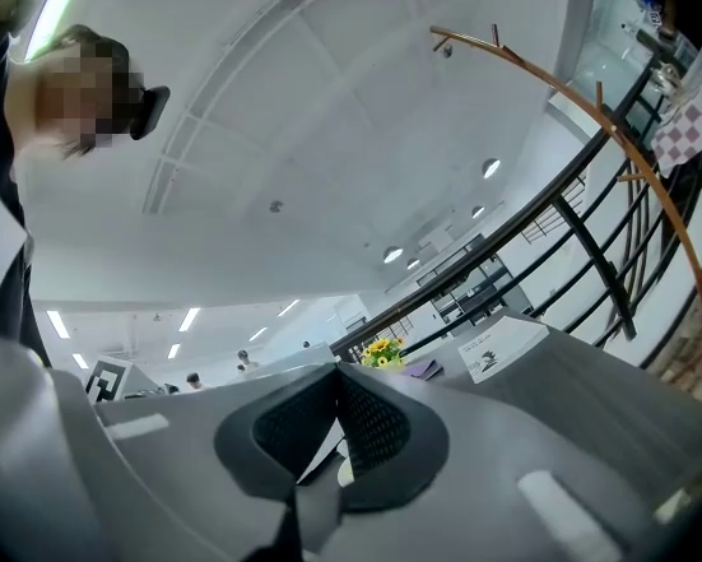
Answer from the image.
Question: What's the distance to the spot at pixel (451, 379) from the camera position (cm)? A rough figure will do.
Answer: Around 44 cm.

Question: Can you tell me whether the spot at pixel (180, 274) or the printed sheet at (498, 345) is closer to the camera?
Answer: The printed sheet at (498, 345).

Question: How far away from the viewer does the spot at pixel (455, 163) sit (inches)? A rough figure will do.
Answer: Around 161 in.

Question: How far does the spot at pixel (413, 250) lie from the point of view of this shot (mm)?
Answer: Around 6579 mm.

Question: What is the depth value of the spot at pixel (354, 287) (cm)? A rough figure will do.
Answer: Around 507 cm.

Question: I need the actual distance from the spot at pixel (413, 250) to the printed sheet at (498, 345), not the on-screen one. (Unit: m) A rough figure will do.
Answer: Around 6.56 m.

